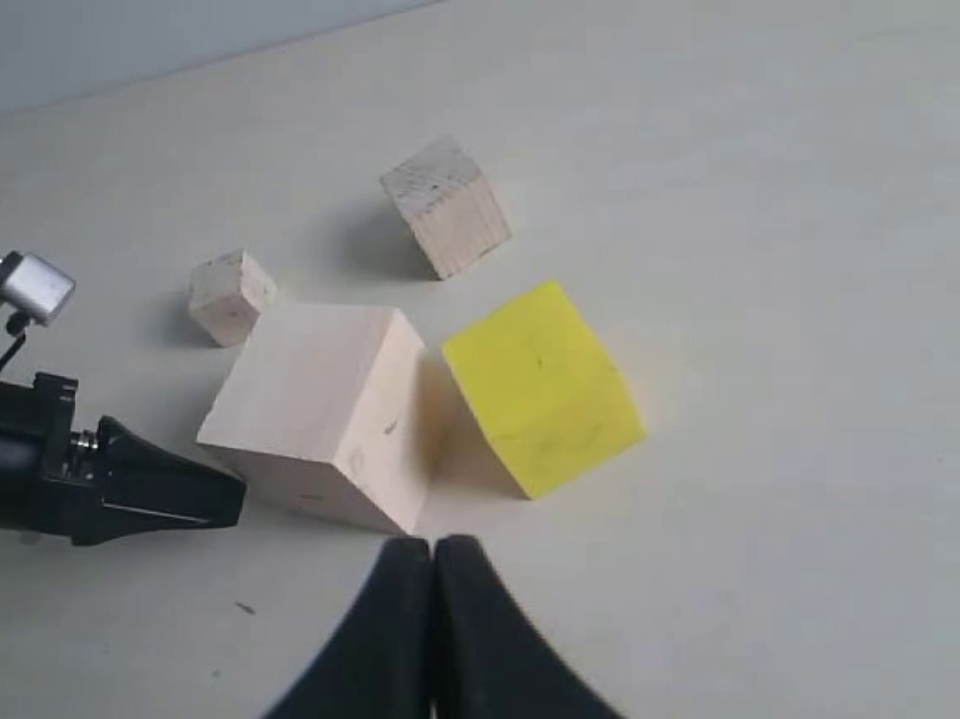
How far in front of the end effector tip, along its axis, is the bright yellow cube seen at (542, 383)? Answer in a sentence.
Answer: The gripper's remaining advance to be level with the bright yellow cube seen at (542, 383) is 21.7 centimetres.
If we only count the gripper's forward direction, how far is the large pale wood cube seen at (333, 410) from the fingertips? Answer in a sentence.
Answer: Counting only the direction the gripper points, the large pale wood cube seen at (333, 410) is ahead of the jaw tips by 22.5 centimetres.
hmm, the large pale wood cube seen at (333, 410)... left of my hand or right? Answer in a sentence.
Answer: The large pale wood cube seen at (333, 410) lies to the gripper's left.
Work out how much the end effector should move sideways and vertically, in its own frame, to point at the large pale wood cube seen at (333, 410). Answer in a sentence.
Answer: The sideways and vertical offset from the gripper's axis to the large pale wood cube seen at (333, 410) is 3.7 centimetres to the left and 6.6 centimetres down.
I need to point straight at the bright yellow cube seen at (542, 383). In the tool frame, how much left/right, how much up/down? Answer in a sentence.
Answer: In the gripper's own frame, pointing the fingers straight at the bright yellow cube seen at (542, 383) calls for a shift of 5.1 centimetres to the right and 5.1 centimetres down.
